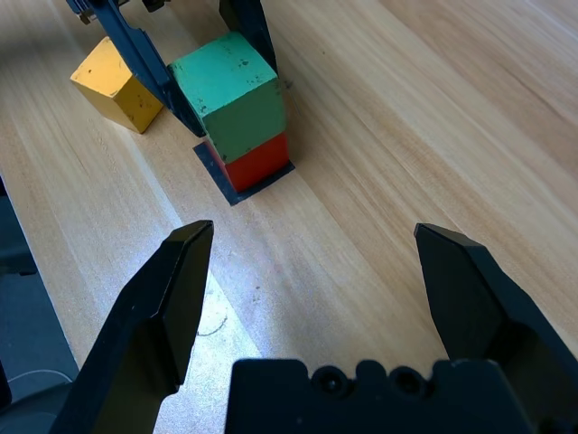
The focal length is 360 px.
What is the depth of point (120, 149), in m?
0.25
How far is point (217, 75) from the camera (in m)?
0.17
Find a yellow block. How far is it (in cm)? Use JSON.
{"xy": [103, 77], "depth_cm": 22.8}
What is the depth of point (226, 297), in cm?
20.9
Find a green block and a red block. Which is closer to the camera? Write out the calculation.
Green block: at (231, 88), depth ~ 16.3 cm
Red block: at (267, 158), depth ~ 21.9 cm
Comparison: 16.3 < 21.9
Closer: green block
